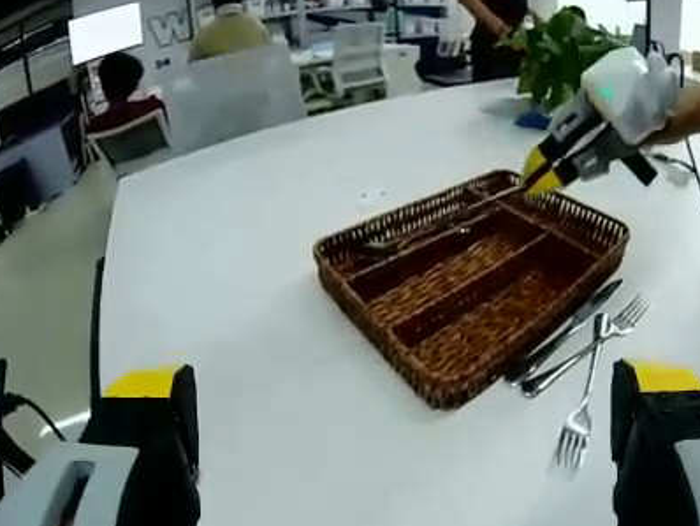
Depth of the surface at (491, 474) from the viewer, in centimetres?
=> Approximately 24.7 centimetres.
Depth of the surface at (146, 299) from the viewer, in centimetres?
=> Approximately 46.7 centimetres.
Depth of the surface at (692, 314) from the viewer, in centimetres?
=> Approximately 30.8 centimetres.
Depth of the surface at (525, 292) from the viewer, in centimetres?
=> Approximately 40.0 centimetres.
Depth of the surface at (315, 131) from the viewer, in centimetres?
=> Approximately 97.7 centimetres.
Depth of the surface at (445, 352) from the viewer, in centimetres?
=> Approximately 35.3 centimetres.
